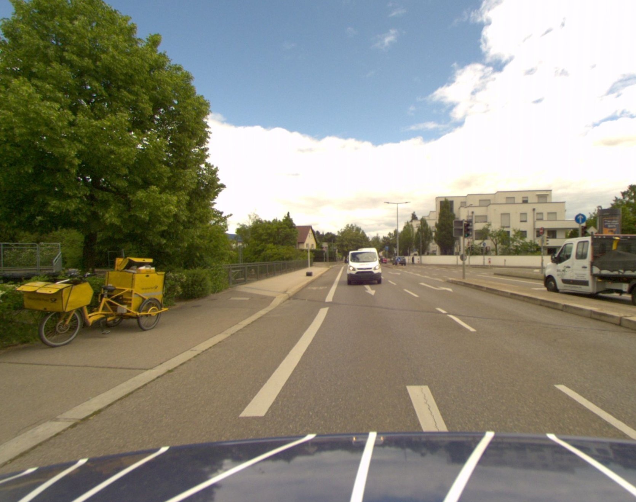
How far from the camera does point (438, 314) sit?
9348 mm

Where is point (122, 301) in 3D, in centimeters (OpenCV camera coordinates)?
(-374, 101, 754)

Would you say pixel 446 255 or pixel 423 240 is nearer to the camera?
pixel 446 255

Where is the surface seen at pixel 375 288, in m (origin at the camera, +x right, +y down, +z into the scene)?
(3.21, 2.02, 18.37)

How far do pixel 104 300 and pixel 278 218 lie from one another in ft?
197

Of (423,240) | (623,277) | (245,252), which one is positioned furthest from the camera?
(423,240)

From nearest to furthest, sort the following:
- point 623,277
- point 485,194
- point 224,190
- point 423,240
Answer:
1. point 623,277
2. point 224,190
3. point 485,194
4. point 423,240

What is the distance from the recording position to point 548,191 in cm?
5177

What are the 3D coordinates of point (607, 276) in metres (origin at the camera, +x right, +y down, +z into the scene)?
(8.99, 0.80, 9.44)

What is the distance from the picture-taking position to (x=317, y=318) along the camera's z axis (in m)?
9.85

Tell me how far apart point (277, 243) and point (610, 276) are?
58.6 meters

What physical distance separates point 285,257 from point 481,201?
34.9 m

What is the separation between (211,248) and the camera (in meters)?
14.5

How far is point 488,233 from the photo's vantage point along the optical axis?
50828mm

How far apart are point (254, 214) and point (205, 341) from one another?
64115 mm

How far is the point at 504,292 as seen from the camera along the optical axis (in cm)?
1243

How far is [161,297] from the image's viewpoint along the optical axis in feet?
27.5

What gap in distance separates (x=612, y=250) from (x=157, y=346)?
40.5ft

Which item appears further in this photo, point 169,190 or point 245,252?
point 245,252

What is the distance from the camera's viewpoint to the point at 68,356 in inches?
257

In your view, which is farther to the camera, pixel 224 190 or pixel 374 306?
pixel 224 190

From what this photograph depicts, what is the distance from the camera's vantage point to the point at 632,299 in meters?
9.19

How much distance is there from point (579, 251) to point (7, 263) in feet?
88.3
